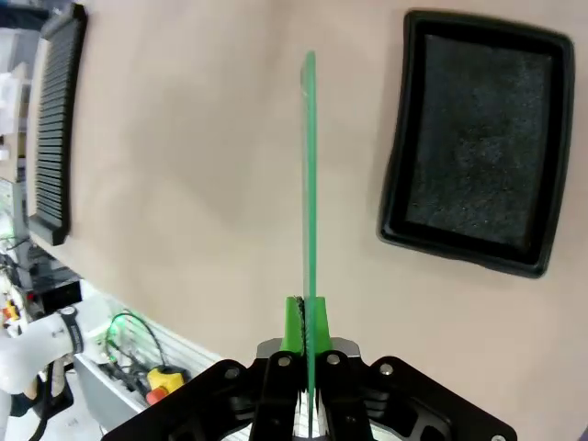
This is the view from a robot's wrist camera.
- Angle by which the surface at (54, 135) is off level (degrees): 1
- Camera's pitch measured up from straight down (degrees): 29
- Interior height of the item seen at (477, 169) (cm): 1.9
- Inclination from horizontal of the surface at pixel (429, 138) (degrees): 1
